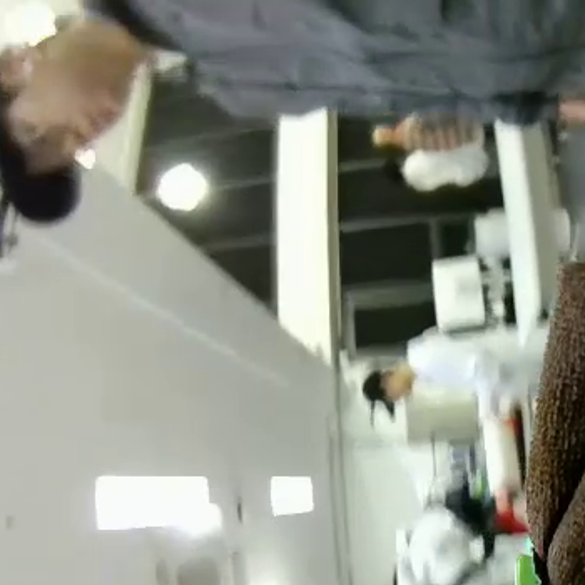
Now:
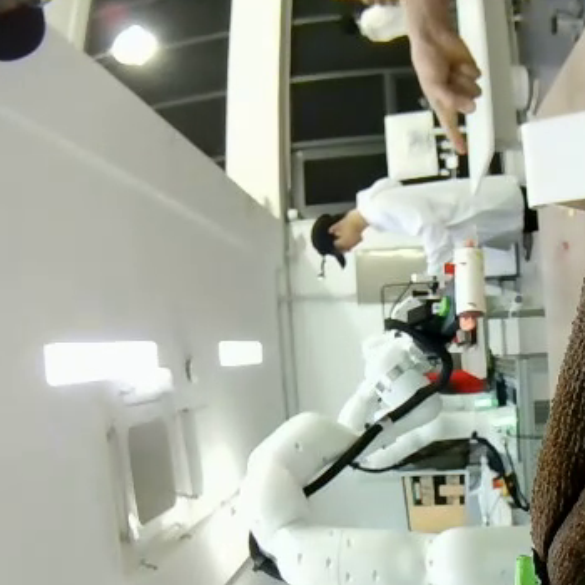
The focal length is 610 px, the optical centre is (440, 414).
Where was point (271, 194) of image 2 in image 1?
[322, 340]
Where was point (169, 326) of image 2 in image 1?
[221, 470]
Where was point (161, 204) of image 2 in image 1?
[214, 348]
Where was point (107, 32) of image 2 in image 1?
[157, 171]
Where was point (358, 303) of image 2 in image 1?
[408, 448]
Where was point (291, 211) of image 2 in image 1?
[342, 355]
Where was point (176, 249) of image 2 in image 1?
[229, 394]
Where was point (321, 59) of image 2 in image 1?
[368, 207]
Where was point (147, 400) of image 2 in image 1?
[198, 540]
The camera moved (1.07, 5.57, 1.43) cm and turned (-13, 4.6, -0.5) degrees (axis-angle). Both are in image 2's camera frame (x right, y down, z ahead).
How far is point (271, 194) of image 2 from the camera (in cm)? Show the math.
Same point in image 1: (322, 340)
Lens distortion: too large to triangulate
Estimated depth ≈ 520.2 cm
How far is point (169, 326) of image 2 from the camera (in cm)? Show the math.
Same point in image 1: (221, 470)
Lens distortion: too large to triangulate
Estimated depth ≈ 335.2 cm
